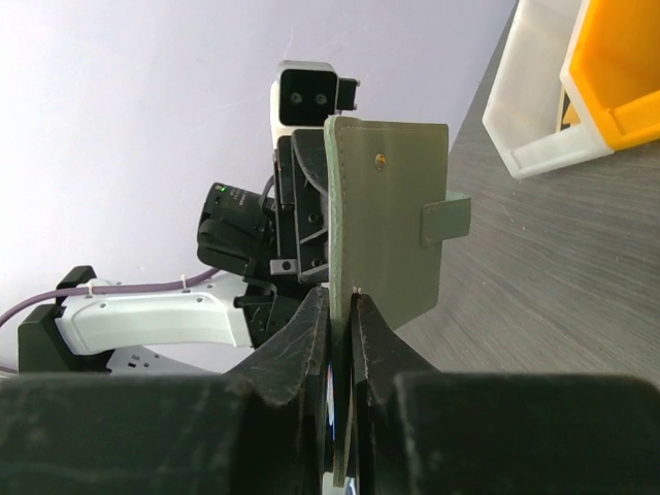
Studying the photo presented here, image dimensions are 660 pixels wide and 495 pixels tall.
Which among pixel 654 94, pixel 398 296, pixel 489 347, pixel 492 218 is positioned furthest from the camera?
pixel 492 218

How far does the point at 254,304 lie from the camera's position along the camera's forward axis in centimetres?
39.2

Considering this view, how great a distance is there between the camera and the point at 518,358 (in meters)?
0.37

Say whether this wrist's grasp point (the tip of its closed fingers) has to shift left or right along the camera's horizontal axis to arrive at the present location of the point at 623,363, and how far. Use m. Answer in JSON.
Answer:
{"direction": "right", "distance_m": 0.183}

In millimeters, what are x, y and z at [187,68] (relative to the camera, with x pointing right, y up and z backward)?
(-222, 280, -706)

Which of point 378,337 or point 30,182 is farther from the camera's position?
point 30,182

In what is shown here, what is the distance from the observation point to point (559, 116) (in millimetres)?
407

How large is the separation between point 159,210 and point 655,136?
2.272 ft

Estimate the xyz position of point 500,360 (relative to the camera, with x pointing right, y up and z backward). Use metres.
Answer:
(0.154, -0.102, -0.394)

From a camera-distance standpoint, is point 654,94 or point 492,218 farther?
point 492,218

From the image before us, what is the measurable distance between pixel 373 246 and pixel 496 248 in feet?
1.17

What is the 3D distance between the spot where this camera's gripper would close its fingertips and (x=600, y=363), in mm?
235

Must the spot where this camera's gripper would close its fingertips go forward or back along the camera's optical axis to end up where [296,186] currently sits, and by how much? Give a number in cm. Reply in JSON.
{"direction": "forward", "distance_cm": 14.1}

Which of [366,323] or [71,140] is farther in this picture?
[71,140]

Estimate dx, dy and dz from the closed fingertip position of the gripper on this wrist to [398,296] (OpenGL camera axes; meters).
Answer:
(0.021, -0.001, -0.013)

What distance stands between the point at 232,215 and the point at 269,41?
0.45 m

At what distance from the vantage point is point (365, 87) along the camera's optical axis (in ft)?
2.41

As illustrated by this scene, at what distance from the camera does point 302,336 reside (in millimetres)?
99

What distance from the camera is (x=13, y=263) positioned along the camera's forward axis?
0.76m

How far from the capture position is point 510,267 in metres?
0.43

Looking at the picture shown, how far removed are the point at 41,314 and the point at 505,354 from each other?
1.377 ft

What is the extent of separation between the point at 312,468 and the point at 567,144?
0.36 metres

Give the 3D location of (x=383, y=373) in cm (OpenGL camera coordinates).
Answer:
(1.0, -2.2, -7.9)

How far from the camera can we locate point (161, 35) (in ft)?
2.26

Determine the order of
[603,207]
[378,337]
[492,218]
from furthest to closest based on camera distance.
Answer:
[492,218]
[603,207]
[378,337]

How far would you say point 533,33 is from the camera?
417 mm

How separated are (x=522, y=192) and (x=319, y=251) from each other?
0.28 m
